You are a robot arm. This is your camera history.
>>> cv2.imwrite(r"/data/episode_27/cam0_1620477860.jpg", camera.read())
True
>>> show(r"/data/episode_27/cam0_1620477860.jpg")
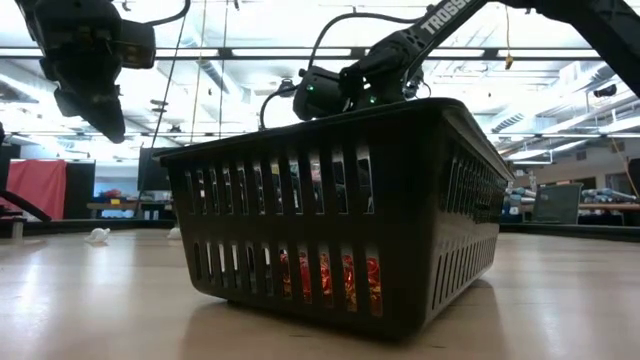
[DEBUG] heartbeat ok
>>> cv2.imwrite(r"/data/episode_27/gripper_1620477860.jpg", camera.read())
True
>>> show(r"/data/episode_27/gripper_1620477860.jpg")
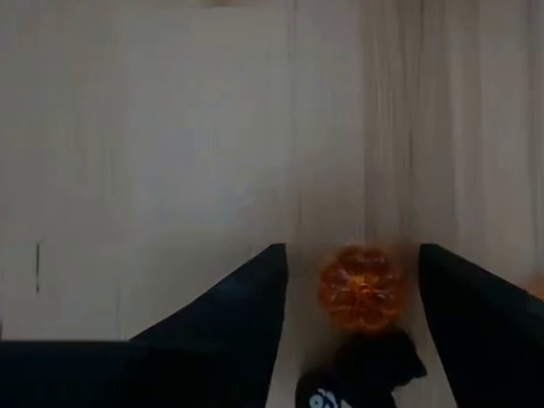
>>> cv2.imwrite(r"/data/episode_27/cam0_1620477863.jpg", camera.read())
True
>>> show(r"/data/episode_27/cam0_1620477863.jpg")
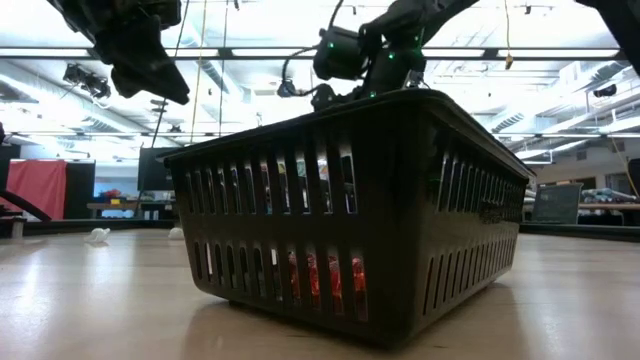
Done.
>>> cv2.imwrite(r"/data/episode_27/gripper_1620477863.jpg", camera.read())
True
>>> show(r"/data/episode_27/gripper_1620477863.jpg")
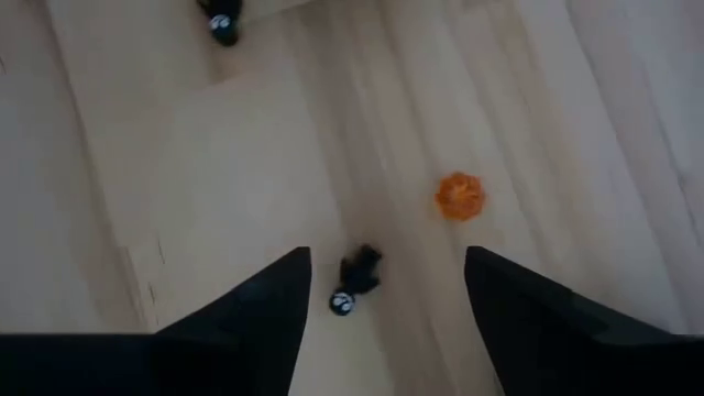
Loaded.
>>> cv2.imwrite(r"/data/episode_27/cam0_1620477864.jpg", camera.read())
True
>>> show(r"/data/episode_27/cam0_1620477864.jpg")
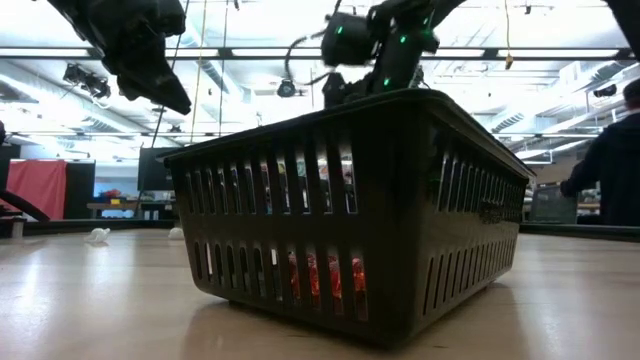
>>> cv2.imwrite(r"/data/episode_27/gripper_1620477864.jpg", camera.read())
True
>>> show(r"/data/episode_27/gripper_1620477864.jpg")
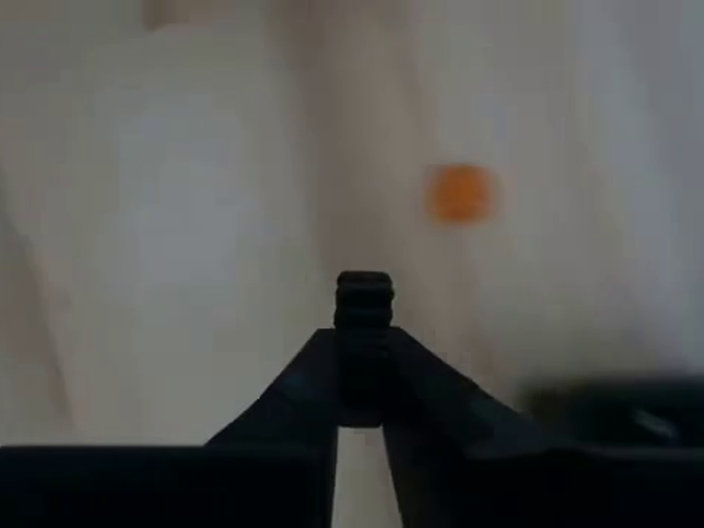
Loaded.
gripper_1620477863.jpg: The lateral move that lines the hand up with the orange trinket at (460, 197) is 3.9 centimeters to the right.
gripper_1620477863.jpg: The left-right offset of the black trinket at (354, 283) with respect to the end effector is 1.1 centimeters to the left.
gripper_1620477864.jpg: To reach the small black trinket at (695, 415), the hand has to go right.
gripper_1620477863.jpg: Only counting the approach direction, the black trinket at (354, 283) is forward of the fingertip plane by 4.7 centimeters.
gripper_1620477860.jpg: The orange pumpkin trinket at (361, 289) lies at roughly 9.9 centimeters from the camera.
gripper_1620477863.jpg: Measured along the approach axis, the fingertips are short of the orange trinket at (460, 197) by 6.5 centimeters.
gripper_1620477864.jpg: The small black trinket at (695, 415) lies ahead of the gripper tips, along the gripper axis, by 6.1 centimeters.
